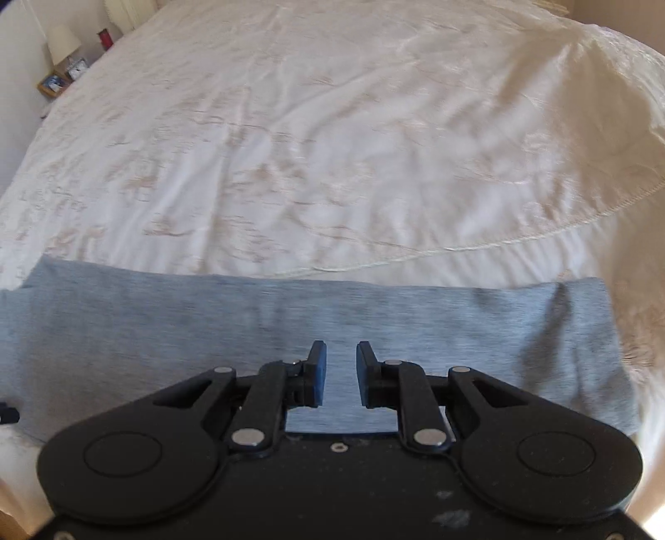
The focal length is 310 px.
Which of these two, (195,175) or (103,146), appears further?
(103,146)

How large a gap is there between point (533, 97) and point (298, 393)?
1.362ft

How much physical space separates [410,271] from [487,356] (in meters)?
0.081

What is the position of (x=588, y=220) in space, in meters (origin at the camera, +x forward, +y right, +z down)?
(0.218, 0.231, -0.052)

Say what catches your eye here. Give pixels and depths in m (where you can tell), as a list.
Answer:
- bedspread (332,145): 0.271 m
- lamp (62,42)
- pants (290,324): 0.208 m

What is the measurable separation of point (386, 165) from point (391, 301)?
4.83 inches

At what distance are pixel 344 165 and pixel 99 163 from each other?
379mm

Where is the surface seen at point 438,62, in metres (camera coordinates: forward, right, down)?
(0.334, 0.133, -0.291)

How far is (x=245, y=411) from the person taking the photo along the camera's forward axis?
6.7 cm

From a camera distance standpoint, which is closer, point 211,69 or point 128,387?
point 128,387

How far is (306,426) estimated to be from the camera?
0.592ft

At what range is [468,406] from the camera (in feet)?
0.227

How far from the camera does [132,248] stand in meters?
0.247

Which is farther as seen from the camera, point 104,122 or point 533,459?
point 104,122

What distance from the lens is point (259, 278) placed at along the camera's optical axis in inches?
8.66

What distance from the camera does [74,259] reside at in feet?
0.841

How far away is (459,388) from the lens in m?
0.078

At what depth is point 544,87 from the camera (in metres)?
0.289
